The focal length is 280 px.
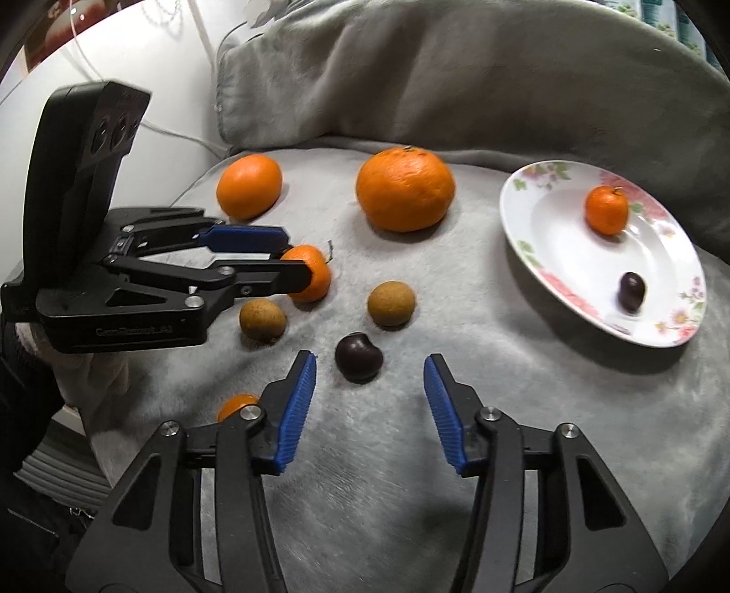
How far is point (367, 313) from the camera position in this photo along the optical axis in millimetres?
167

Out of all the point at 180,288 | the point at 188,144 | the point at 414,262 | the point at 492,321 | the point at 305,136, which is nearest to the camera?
the point at 180,288

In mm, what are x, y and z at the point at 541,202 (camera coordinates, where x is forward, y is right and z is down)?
(176, 132, -65)

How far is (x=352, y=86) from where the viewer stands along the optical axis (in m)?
0.248

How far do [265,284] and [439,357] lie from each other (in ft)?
0.279

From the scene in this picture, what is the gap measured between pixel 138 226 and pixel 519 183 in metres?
0.256

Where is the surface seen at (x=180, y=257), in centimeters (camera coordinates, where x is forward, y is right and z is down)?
(25.5, -20.1, -3.3)

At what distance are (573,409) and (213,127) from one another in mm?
582

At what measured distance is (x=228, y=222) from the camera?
0.278 metres

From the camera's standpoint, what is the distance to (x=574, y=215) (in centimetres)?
17.5

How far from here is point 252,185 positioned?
0.243m

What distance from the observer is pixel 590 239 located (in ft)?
0.529

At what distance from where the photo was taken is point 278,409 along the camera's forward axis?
8.0cm

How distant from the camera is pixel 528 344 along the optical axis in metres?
0.131

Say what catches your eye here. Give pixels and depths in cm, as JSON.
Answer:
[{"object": "soft grey blanket", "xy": [380, 464], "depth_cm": 10.9}, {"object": "round flowered plate", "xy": [548, 256], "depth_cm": 15.3}, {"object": "smooth dark cherry", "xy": [358, 357], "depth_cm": 13.4}]

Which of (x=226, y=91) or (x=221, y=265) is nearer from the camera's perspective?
(x=221, y=265)

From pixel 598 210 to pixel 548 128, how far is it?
9.7 centimetres

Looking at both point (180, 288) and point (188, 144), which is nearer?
point (180, 288)
